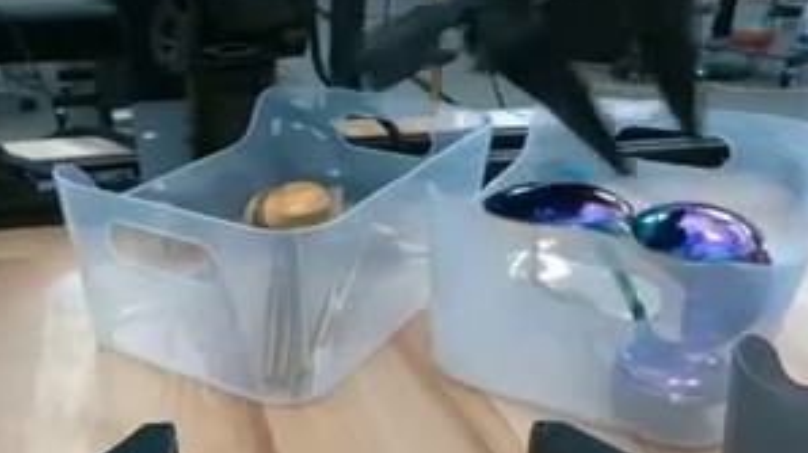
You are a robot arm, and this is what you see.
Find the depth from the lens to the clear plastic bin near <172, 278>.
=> 14.1 inches or so.
